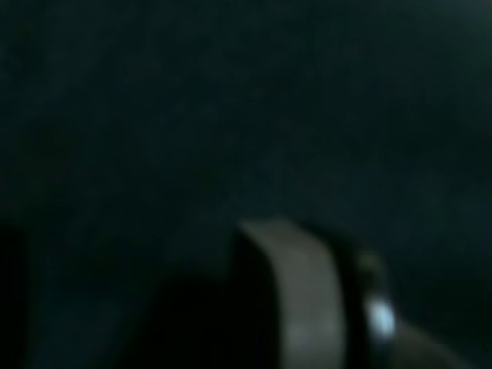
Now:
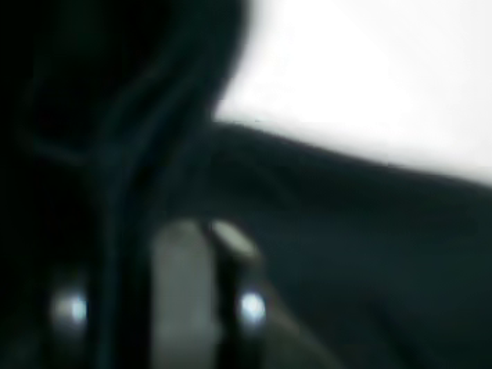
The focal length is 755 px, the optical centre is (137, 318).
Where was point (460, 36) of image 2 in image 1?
out of view
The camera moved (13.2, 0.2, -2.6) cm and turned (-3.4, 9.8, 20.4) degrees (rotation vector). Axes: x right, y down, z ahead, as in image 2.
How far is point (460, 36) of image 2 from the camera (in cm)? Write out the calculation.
In image 1: out of view, so can't triangulate
Estimated depth ≈ 28.4 cm
